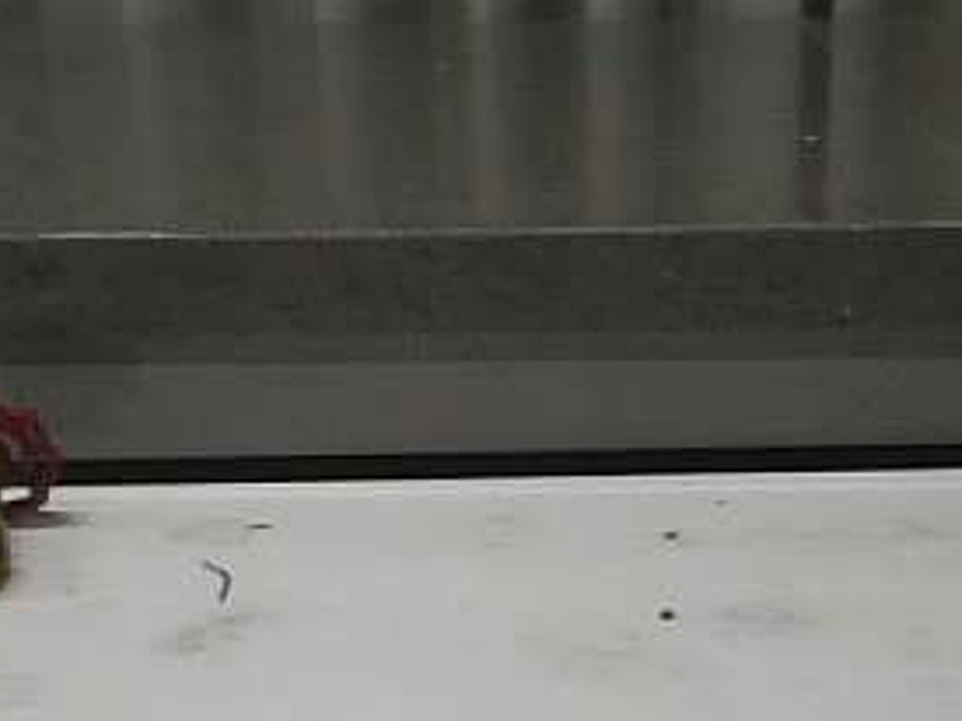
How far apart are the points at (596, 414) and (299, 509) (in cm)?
11.9
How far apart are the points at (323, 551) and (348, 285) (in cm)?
9.9
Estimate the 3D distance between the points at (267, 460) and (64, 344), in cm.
8.6
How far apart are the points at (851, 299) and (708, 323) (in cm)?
5.2
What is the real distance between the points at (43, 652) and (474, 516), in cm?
16.8
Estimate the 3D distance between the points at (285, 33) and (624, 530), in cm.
81.9
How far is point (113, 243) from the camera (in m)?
0.62
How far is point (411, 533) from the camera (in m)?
0.62
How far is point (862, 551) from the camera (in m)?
0.60
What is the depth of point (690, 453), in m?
0.67
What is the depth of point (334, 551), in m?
0.60
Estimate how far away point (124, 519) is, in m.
0.63
